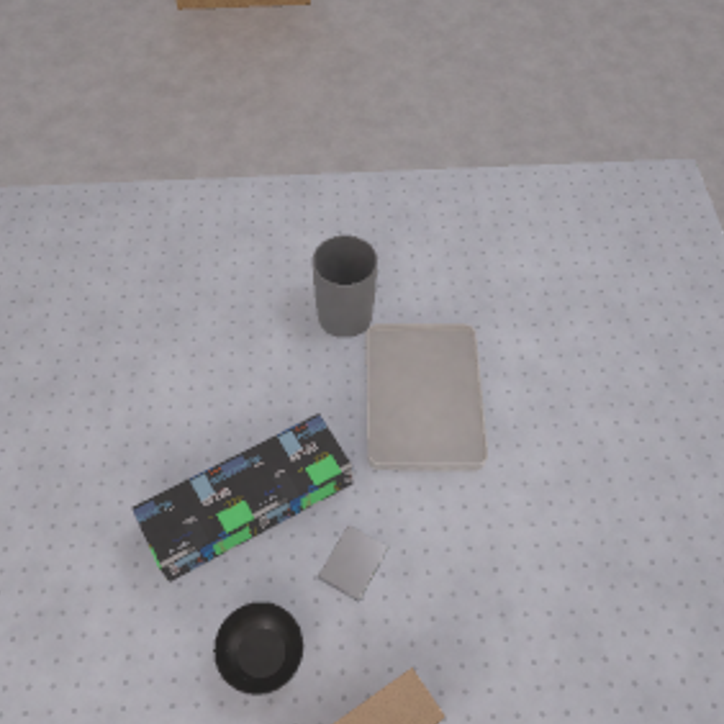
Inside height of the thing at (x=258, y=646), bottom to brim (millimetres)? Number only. 32
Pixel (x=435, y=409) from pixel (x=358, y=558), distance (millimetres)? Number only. 232
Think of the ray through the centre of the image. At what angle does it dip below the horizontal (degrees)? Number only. 58
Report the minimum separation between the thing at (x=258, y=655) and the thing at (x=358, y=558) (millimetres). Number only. 59
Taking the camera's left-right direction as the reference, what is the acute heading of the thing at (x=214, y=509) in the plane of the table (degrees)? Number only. 31
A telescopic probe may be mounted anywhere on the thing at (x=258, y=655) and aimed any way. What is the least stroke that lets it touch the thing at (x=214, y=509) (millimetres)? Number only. 77
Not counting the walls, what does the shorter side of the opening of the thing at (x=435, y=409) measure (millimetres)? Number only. 148
